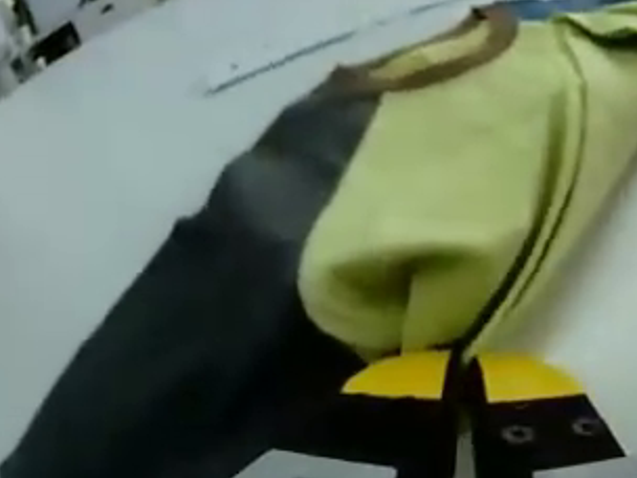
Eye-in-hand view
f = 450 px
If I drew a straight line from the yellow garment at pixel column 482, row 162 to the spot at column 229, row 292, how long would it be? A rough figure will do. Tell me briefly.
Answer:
About 10 cm.
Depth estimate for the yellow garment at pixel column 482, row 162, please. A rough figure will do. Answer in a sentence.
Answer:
I'd estimate 14 cm.
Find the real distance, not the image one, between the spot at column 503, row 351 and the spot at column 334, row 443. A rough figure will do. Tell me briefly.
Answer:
Roughly 6 cm.
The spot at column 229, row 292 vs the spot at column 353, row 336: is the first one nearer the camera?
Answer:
No
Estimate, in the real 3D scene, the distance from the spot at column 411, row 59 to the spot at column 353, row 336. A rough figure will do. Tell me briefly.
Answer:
About 19 cm apart.
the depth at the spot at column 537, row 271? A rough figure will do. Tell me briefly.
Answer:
Close to 12 cm.
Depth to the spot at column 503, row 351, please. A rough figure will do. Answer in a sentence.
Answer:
I'd say 12 cm.
